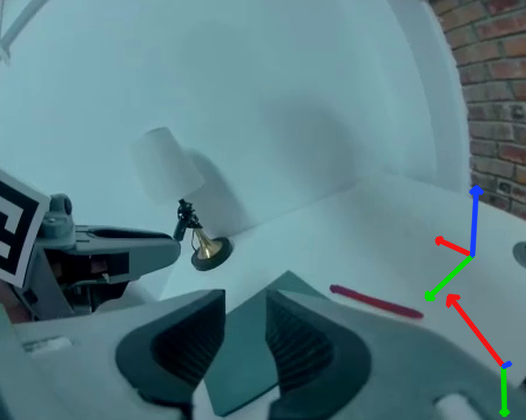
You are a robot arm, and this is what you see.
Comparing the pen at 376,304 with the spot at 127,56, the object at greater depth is the spot at 127,56.
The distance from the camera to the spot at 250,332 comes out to 0.27 m.
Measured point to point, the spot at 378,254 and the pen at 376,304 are 0.12 m apart.
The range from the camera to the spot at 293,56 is 0.44 m.
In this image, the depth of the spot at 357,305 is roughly 0.24 m.
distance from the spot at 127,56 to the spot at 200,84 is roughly 0.29 m
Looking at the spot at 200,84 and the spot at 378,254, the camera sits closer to the spot at 378,254.
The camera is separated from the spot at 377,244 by 0.33 m.
